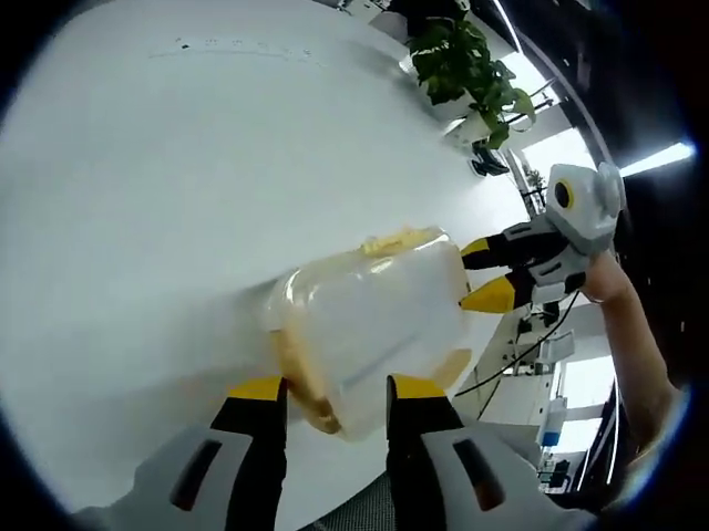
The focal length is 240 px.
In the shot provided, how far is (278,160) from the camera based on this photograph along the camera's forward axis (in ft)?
0.651

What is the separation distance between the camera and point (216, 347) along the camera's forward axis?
0.452ft

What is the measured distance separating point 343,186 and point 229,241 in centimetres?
13.4

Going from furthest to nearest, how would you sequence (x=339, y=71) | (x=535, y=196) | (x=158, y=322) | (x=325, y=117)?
(x=535, y=196)
(x=339, y=71)
(x=325, y=117)
(x=158, y=322)

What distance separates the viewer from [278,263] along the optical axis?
180 millimetres

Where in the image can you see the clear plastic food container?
(371, 328)

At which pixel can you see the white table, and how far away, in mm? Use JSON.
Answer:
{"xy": [154, 187], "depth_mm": 127}

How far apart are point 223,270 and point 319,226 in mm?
95

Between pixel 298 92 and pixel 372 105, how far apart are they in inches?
5.75

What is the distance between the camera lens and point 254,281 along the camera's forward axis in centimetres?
16.5

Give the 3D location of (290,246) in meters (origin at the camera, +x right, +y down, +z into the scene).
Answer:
(-0.046, -0.018, 0.190)

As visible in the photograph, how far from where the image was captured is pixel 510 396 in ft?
6.223

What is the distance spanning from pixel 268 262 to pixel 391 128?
0.306 metres

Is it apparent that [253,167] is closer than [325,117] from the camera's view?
Yes

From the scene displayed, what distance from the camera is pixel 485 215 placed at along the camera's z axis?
509 millimetres

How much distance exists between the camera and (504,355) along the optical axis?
2.428 metres

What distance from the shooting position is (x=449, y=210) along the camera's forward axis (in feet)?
1.226

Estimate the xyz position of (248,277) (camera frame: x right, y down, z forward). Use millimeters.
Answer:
(-72, 7, 163)
